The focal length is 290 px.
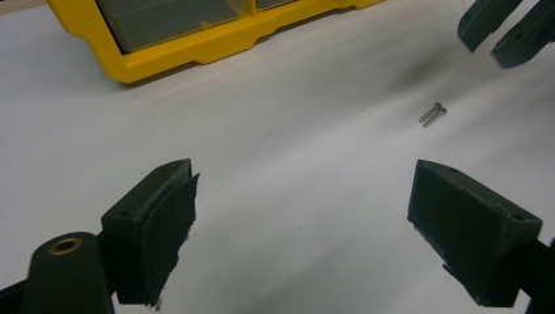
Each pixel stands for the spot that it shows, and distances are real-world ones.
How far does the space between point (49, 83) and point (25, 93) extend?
1.9 centimetres

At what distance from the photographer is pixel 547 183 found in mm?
196

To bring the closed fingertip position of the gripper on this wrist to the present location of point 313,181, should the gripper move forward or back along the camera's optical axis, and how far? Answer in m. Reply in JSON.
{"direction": "forward", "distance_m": 0.082}

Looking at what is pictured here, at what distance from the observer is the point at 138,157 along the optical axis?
0.674ft

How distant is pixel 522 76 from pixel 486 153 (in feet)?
0.377

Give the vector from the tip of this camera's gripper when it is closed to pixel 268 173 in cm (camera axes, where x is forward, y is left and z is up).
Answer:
(8.5, 1.6, -0.4)

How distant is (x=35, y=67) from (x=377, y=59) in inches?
12.76

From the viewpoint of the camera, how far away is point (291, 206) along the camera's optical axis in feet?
0.606

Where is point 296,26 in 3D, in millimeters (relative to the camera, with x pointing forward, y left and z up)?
(307, -20, 141)

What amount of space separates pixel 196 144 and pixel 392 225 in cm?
14.6

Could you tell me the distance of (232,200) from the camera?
7.34 inches

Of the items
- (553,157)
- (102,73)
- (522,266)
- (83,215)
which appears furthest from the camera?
(102,73)

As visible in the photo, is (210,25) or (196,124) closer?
(196,124)

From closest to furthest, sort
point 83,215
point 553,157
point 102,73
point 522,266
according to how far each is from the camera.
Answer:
point 522,266
point 83,215
point 553,157
point 102,73

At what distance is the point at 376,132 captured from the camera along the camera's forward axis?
22.1 centimetres

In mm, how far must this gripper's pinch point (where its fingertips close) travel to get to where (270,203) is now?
77

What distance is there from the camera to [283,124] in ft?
0.739

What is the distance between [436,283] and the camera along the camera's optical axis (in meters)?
0.157

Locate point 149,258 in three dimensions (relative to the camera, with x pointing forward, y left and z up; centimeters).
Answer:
(6.4, 2.9, -2.3)

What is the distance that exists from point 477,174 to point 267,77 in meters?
0.182

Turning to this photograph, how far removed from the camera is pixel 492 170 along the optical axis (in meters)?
0.202

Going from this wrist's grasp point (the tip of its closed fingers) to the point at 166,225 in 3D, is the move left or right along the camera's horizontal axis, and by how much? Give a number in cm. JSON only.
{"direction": "left", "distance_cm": 3.8}

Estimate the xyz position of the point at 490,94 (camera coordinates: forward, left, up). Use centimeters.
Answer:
(24.8, -18.7, 5.5)

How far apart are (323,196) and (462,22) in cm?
14.3

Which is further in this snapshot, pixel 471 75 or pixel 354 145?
pixel 471 75

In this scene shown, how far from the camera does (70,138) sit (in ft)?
0.707

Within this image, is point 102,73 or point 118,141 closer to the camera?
point 118,141
